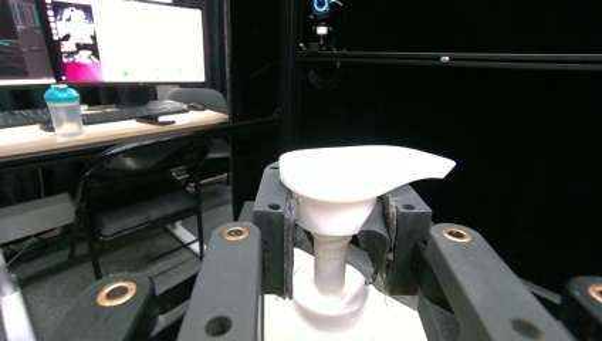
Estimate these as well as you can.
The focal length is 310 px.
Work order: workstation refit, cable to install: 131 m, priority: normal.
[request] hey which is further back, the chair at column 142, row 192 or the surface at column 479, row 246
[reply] The chair at column 142, row 192.
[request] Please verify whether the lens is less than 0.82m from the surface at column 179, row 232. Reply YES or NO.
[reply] NO.
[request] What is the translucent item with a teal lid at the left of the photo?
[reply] It is a shaker-style drink bottle.
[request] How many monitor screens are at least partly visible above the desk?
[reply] Two
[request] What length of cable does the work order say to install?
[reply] The work order says to install 131 m of cable.
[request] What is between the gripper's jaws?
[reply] A white object with a narrow stem
